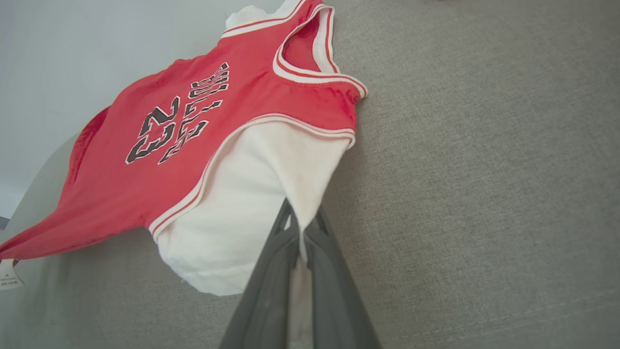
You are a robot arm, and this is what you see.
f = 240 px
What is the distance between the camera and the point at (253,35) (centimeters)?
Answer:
It's roughly 31.5 centimeters from the lens.
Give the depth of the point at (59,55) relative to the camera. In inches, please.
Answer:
Depth: 21.2 inches.
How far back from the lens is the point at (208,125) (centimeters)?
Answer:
Depth: 24.1 centimeters.
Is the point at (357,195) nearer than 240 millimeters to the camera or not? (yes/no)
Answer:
Yes
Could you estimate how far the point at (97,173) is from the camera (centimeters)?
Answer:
The point at (97,173) sits about 30.7 centimeters away.
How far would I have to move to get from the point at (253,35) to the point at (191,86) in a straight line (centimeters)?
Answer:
It's about 10.8 centimeters.
